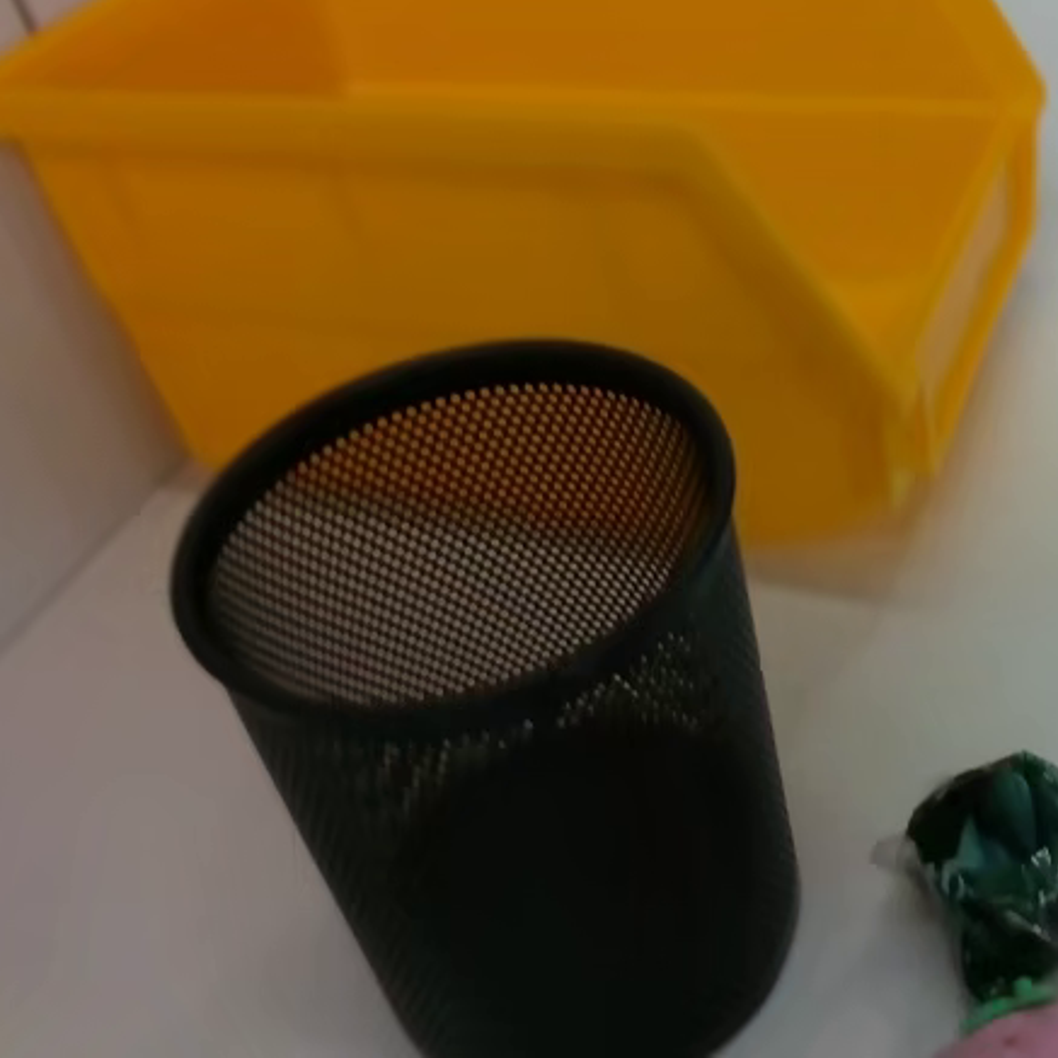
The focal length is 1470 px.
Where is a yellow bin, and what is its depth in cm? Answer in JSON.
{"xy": [478, 192], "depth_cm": 29.4}
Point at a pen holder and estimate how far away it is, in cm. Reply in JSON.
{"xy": [461, 596], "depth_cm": 26.8}
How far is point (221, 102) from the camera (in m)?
0.30
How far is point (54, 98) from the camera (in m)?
0.32
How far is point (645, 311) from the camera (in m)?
0.30
